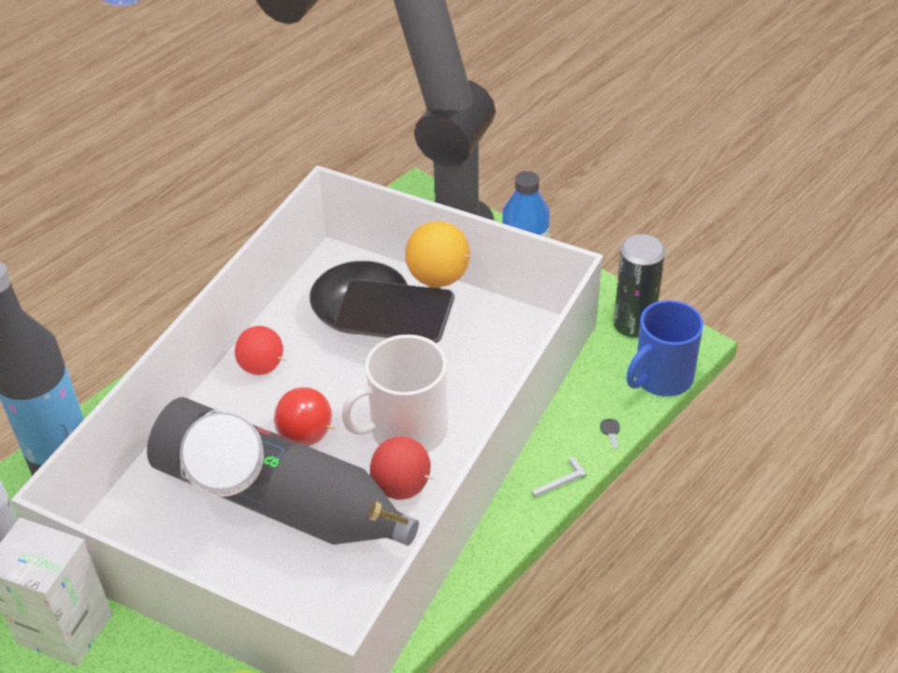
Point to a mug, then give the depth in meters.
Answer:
[663, 358], 1.486 meters

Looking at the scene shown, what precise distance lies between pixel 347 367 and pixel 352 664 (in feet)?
1.563

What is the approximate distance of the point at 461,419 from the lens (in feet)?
4.956

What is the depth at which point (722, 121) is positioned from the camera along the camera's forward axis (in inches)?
116.84

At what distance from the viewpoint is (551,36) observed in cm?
322.9

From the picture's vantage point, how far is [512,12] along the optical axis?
10.862 ft

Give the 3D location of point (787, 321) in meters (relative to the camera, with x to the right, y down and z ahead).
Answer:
(0.666, -0.030, 2.514)

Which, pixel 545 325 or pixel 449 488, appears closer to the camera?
pixel 449 488

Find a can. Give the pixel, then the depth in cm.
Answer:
(222, 453), 132.6 cm

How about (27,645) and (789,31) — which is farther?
(789,31)

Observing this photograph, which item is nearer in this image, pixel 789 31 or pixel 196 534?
pixel 196 534

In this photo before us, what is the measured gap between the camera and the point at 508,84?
308.8cm

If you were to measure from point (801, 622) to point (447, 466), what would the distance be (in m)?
0.870

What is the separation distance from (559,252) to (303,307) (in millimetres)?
342

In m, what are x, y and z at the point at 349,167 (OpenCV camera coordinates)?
(-0.225, -0.381, 2.877)

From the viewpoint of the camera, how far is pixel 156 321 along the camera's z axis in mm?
2549

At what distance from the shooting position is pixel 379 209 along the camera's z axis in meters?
1.655

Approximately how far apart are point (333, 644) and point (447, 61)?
712 mm

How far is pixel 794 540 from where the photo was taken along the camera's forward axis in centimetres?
215.4
